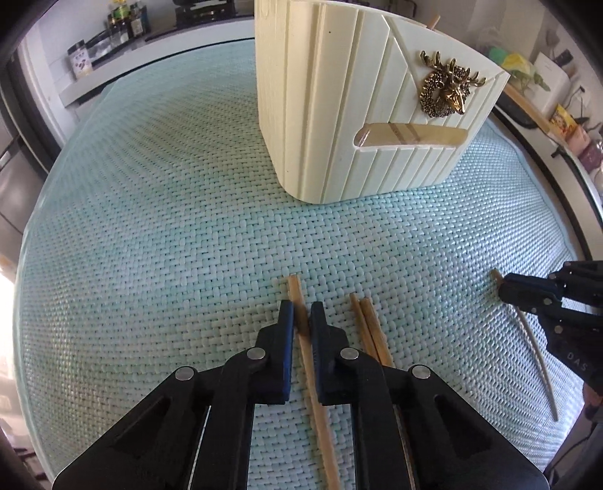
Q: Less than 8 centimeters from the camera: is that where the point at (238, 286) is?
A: No
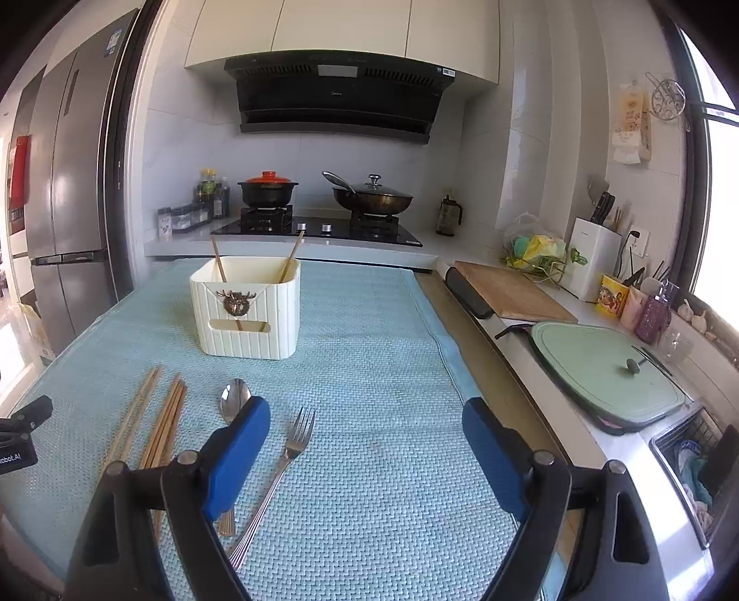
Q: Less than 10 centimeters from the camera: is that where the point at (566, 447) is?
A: No
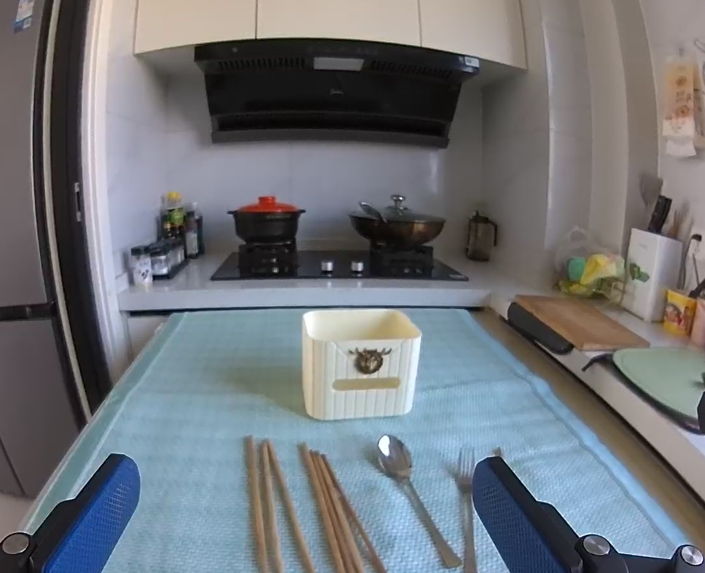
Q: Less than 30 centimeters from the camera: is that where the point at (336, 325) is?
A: No
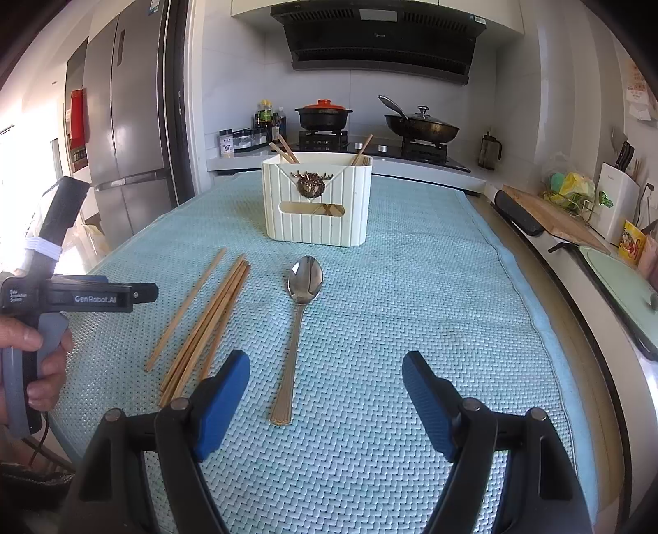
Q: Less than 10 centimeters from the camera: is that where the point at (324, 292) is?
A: No
